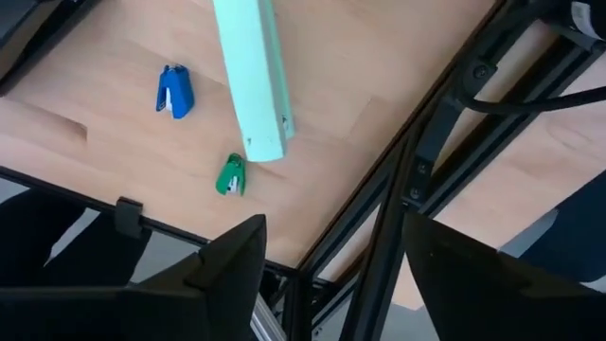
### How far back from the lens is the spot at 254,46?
~182 mm

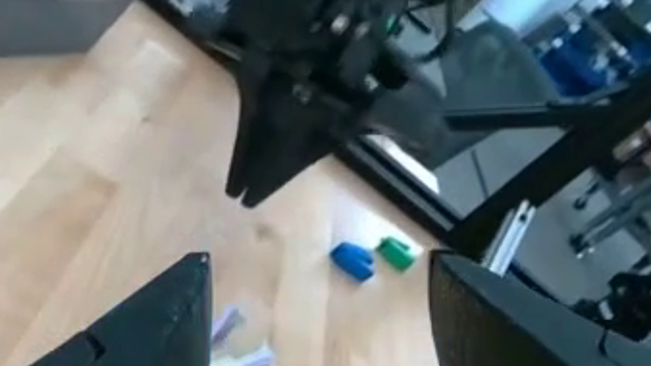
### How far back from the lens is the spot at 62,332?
~309 mm

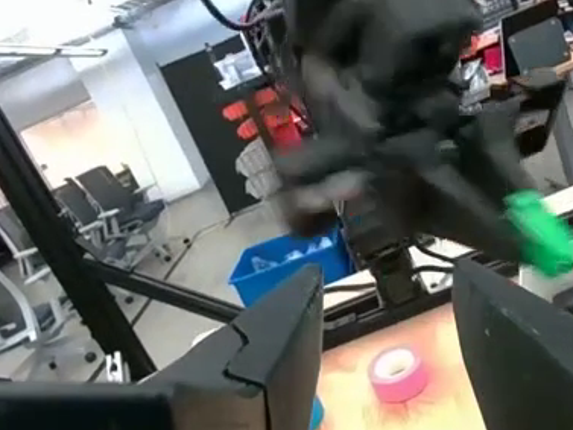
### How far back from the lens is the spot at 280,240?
~2654 mm

